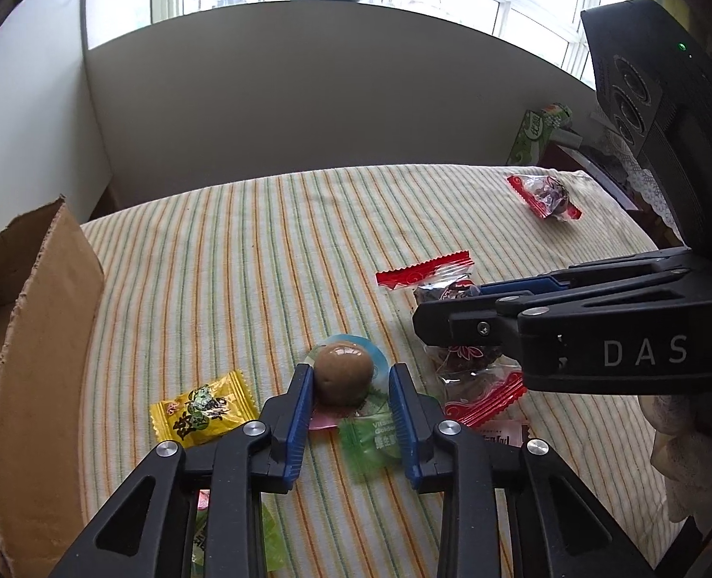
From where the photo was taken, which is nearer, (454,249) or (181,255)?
(181,255)

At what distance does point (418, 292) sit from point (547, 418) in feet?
0.318

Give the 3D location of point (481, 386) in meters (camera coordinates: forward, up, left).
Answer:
(0.114, -0.041, -0.054)

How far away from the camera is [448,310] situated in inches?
4.41

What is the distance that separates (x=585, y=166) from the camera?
614 mm

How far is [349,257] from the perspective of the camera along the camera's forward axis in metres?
0.173

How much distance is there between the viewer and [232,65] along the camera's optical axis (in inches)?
16.05

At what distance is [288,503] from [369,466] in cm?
3.6

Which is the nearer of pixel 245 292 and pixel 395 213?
pixel 245 292

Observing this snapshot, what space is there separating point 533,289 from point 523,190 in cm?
16.0

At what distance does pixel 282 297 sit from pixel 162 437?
0.091 metres

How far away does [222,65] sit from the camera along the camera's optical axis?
15.72 inches

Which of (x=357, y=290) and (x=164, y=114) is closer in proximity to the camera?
(x=357, y=290)

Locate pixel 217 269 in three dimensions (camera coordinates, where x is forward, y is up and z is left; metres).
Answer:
(0.157, 0.011, 0.079)

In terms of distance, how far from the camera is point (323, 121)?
569 millimetres

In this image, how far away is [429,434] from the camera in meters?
0.073

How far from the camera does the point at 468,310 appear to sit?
10.4 centimetres
